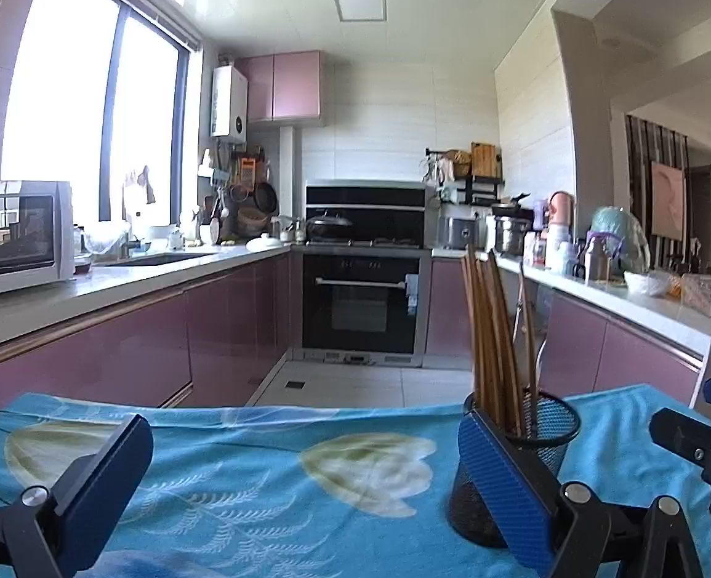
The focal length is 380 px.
**Relative to the camera, is the spot at pixel <228, 74> nearer than the microwave?**
no

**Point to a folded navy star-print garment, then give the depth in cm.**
not found

**What distance separates the spot at pixel <119, 545> from the camera?**
~18.2 centimetres

